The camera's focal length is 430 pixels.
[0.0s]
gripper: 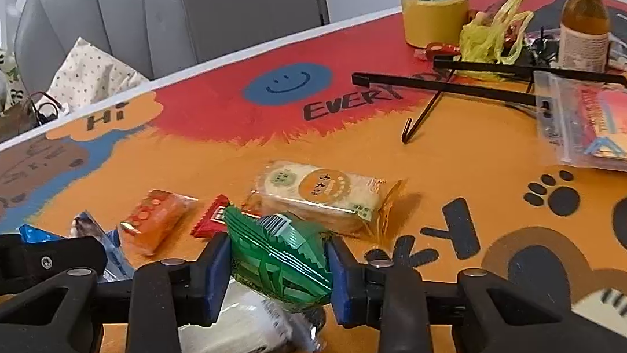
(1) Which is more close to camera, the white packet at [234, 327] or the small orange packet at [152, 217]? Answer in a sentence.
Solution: Comparing the white packet at [234, 327] and the small orange packet at [152, 217], the smaller distance from the camera belongs to the white packet.
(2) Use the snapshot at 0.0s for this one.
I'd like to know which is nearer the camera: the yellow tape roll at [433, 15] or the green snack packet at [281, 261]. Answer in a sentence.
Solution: Weighing the yellow tape roll at [433, 15] against the green snack packet at [281, 261] for camera distance, the nearer is the green snack packet.
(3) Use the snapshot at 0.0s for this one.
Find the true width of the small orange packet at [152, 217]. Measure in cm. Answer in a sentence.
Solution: To fit around the small orange packet at [152, 217], the fingers should spread 3.0 centimetres.
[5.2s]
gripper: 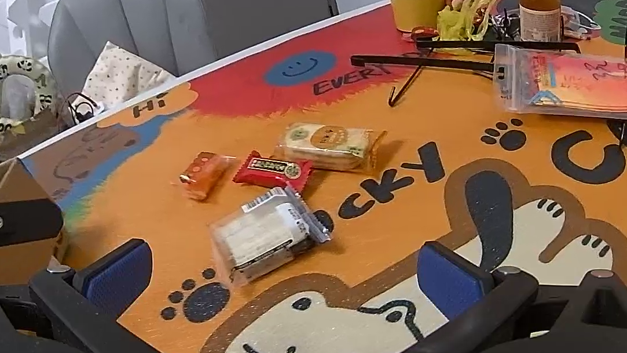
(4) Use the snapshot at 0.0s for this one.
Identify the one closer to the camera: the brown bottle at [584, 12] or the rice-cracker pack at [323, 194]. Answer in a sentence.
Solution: Between the brown bottle at [584, 12] and the rice-cracker pack at [323, 194], the one more in the foreground is the rice-cracker pack.
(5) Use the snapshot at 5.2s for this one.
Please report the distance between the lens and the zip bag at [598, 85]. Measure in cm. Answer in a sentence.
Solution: The camera sees the zip bag at [598, 85] at a depth of 31.9 centimetres.
